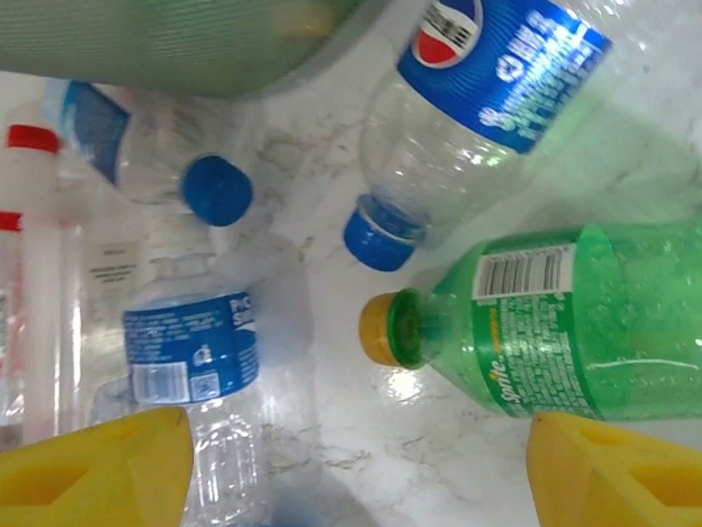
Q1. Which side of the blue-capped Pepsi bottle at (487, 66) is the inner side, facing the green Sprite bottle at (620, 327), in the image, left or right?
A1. right

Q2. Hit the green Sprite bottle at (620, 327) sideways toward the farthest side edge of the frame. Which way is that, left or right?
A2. left

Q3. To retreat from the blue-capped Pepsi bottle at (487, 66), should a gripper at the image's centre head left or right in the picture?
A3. left

